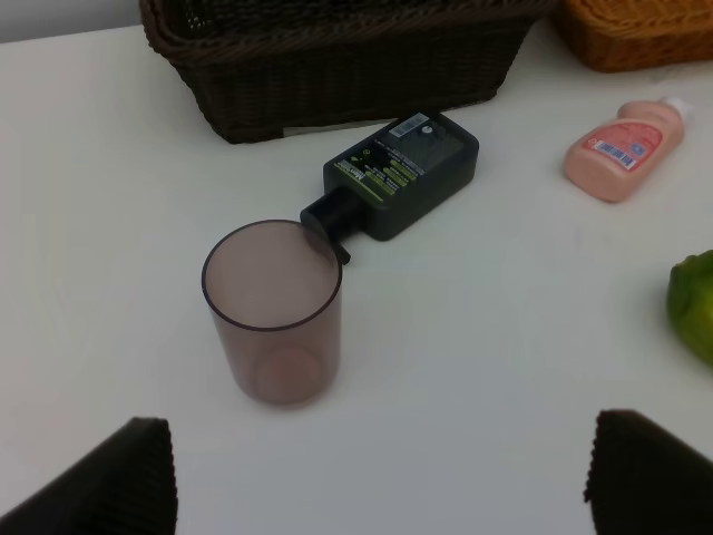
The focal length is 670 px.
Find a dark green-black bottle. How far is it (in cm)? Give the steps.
Position in the image: (402, 172)
Endpoints: (363, 141), (416, 221)
Size in pixels = sqrt((416 - 363)^2 + (221 - 141)^2) = 96 px
Actual size ≈ 6.8 cm
Distance = focal length * actual size / size in pixels = 670 * 6.8 / 96 = 47.5 cm
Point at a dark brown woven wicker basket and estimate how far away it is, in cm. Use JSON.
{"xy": [358, 78], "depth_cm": 50.2}
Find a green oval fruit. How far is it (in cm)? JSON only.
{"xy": [693, 305], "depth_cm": 39.5}
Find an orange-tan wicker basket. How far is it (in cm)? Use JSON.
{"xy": [634, 38], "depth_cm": 53.9}
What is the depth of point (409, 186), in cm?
45.2
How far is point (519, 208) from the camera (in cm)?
49.5
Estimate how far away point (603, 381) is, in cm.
40.6
